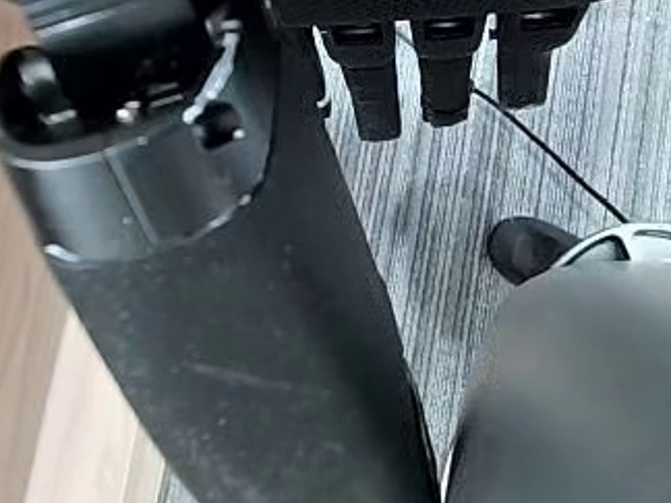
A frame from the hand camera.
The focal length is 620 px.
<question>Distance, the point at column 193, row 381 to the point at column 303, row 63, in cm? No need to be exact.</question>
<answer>4 cm</answer>
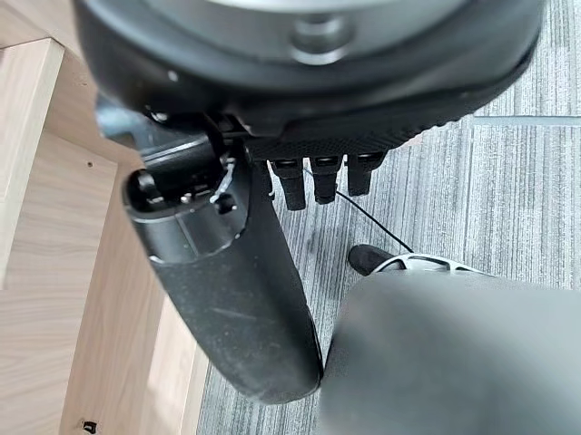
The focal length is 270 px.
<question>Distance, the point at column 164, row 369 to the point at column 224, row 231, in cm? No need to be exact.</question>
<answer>62 cm</answer>
